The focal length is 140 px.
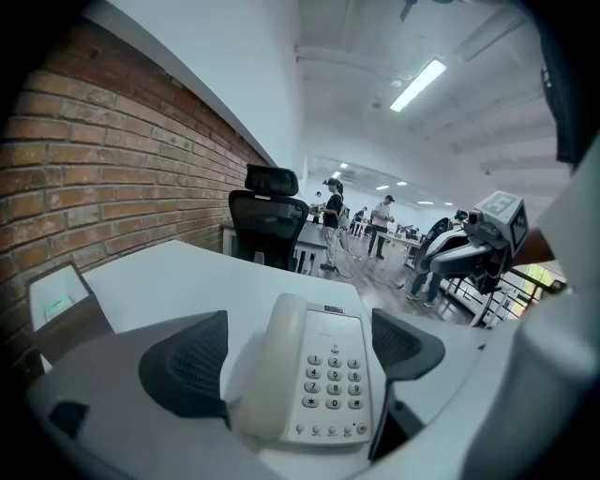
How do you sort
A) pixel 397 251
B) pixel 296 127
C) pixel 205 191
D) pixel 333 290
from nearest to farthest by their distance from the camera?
pixel 333 290
pixel 205 191
pixel 296 127
pixel 397 251

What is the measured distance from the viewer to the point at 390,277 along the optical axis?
2620 mm

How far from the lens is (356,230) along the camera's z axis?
505.2cm

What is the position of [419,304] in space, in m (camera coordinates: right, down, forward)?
(1.825, 0.977, 1.724)

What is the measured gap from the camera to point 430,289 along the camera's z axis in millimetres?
1973

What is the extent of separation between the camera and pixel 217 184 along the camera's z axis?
0.85 meters

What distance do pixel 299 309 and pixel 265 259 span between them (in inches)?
30.75

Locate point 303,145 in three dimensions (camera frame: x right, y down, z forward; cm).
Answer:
(2.6, -206.1, 270.4)

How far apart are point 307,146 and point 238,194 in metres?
2.63

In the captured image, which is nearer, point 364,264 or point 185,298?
point 185,298

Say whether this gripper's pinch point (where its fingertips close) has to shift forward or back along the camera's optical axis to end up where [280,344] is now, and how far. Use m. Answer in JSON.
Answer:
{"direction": "forward", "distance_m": 0.047}

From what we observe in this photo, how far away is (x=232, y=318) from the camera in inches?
10.39

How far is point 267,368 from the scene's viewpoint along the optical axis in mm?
127

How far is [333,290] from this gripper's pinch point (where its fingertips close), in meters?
0.37

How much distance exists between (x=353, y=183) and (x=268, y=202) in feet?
15.74

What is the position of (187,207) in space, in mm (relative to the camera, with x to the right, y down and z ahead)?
(-617, -182, 628)

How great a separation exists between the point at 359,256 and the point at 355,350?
378.7 cm

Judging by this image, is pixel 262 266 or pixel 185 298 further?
pixel 262 266

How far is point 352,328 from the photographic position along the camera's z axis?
0.709ft

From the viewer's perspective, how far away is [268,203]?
0.80m

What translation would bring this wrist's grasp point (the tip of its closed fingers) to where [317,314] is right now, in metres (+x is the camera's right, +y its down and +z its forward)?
(0.019, 0.075, 0.123)

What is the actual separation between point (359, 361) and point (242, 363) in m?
0.18

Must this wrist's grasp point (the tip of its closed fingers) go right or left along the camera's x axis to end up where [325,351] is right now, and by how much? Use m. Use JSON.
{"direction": "right", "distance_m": 0.027}

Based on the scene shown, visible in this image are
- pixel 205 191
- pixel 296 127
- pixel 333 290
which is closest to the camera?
pixel 333 290

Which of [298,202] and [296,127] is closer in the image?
[298,202]

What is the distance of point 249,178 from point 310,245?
23.52 inches

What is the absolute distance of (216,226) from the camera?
3.096 feet
